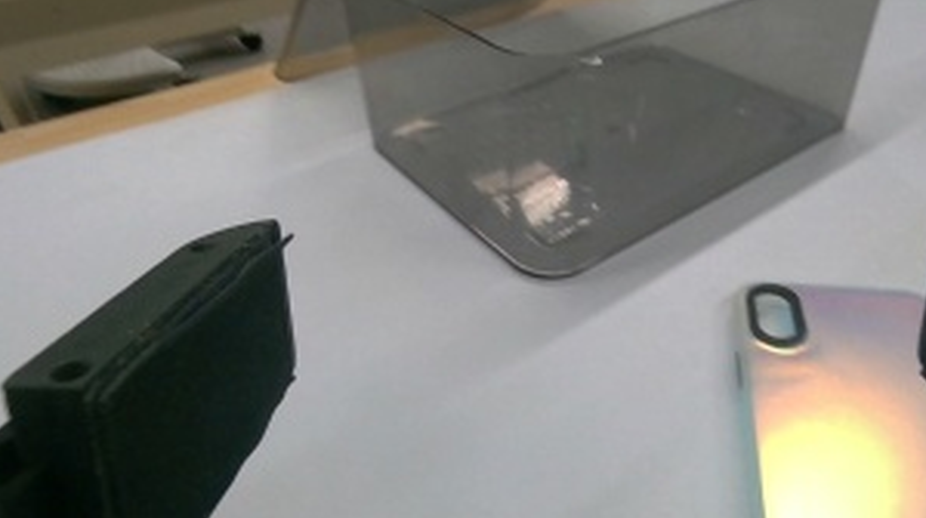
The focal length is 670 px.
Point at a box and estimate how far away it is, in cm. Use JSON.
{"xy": [621, 112], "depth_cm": 24.2}
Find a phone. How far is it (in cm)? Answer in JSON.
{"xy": [868, 448], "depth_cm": 19.4}
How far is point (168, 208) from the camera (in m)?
0.32
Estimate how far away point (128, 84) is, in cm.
170.9
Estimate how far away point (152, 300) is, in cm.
6.8
